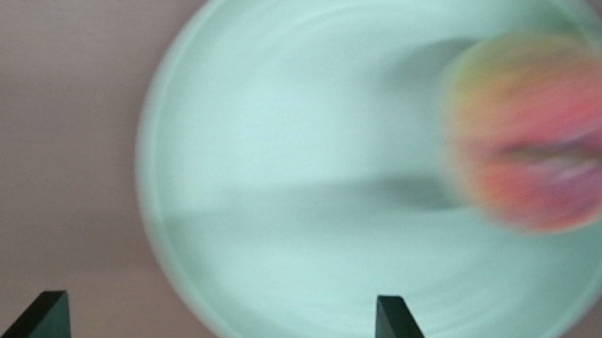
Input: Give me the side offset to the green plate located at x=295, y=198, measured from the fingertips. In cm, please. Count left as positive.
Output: -3.0
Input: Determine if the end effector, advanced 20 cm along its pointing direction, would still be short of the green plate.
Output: Nope
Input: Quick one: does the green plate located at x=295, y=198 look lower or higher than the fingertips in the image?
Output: Higher
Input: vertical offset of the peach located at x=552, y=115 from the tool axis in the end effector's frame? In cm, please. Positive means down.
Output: -5.6
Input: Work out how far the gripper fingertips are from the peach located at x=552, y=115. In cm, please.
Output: 13.7
